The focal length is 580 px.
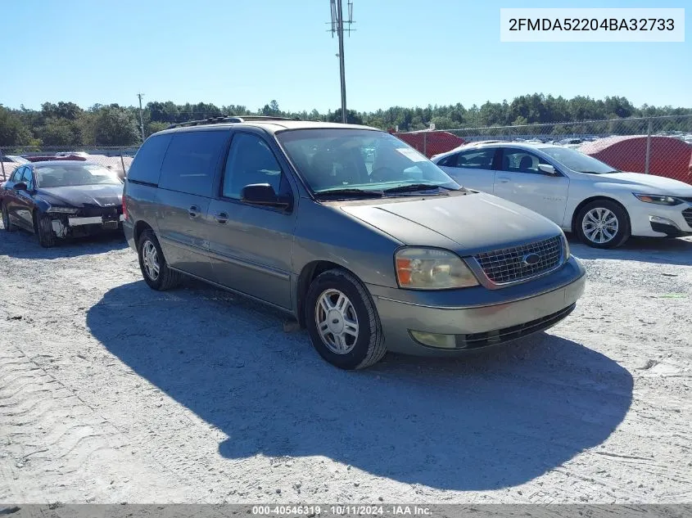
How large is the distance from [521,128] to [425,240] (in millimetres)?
13419

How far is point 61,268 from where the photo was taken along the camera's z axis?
324 inches

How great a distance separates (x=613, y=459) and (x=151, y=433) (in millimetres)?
2582

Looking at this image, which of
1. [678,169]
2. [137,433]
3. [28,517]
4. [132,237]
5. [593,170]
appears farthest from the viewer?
[678,169]

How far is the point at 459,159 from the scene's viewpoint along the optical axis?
10.3 meters

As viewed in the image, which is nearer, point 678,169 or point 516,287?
point 516,287

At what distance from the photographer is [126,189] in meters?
6.95

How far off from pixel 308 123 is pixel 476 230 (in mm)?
2111

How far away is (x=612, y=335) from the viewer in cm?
479

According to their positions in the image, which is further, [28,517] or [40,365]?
[40,365]

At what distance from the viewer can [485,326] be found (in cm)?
370

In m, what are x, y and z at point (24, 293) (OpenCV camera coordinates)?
(-3.79, 0.41, 6.85)

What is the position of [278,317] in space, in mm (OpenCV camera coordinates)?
(-649, 563, 5535)

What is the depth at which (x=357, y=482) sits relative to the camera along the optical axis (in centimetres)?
289

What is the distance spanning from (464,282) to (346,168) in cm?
162

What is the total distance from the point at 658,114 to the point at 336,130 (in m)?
34.9

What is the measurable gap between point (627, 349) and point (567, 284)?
0.87m

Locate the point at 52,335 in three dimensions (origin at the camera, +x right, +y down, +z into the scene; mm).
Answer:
(-2673, 693, 5273)

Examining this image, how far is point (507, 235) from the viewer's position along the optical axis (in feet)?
13.2

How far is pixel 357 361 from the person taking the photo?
13.4 feet

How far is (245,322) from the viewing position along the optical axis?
17.7 ft

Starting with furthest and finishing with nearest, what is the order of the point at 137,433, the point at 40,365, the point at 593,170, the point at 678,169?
the point at 678,169 → the point at 593,170 → the point at 40,365 → the point at 137,433

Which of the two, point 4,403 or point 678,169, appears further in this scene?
point 678,169
